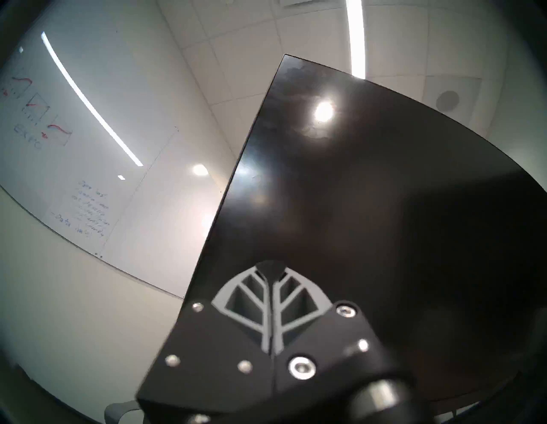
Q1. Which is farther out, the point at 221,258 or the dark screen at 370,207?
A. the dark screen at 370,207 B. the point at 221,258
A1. A. the dark screen at 370,207

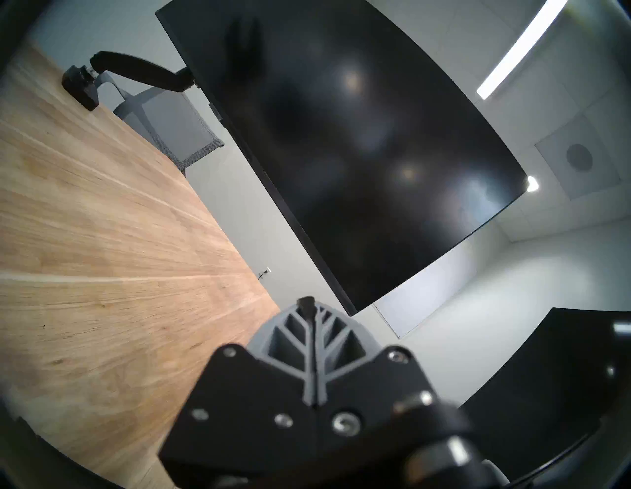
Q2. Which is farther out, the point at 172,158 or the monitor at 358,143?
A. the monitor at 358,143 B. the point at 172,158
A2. B. the point at 172,158

